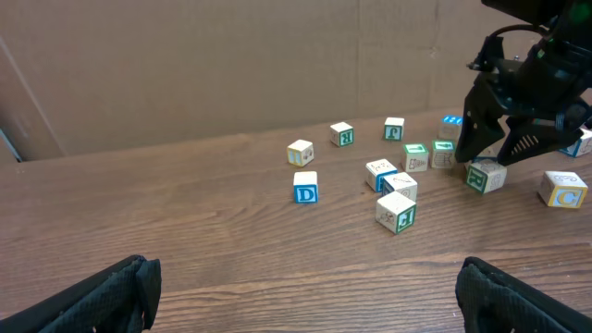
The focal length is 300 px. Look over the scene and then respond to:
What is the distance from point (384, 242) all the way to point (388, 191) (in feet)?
0.242

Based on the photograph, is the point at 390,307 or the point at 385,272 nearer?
the point at 390,307

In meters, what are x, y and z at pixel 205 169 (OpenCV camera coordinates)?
(-0.152, 0.004, 0.501)

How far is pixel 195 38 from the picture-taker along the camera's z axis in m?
0.547

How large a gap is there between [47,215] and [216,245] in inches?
11.40

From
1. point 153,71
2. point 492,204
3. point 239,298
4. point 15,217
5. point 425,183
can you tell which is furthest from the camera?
point 153,71

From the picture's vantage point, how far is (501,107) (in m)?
0.289

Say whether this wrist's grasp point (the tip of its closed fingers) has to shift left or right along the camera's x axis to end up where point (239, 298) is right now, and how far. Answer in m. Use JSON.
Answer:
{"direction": "left", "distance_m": 0.053}

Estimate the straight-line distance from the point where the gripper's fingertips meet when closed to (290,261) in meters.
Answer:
0.226

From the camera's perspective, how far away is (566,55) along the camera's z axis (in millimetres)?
254

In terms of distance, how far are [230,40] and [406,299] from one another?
502 millimetres

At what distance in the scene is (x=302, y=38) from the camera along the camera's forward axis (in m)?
0.551

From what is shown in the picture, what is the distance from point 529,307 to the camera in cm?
6.5

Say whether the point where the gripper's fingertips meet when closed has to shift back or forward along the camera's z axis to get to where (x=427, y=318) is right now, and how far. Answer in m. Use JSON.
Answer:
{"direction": "forward", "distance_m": 0.147}

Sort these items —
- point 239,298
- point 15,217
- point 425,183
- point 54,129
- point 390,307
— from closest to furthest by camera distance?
point 390,307 → point 239,298 → point 425,183 → point 15,217 → point 54,129

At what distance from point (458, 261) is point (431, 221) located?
5.9 cm

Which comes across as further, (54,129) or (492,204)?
(54,129)

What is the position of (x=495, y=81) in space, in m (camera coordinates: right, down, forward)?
(0.205, -0.088, 0.308)

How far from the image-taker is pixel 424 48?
0.567 m

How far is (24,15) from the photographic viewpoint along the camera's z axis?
521mm

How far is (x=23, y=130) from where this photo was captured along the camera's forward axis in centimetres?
63.3

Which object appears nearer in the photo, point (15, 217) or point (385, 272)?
point (385, 272)

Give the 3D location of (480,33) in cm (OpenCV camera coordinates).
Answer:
(34.5, -25.1, 55.9)

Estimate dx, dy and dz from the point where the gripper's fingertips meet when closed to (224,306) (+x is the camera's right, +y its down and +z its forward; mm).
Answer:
(-66, 94, 179)

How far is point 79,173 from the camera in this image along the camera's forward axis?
0.548 meters

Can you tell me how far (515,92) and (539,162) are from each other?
0.580 feet

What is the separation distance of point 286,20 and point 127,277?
54.0 centimetres
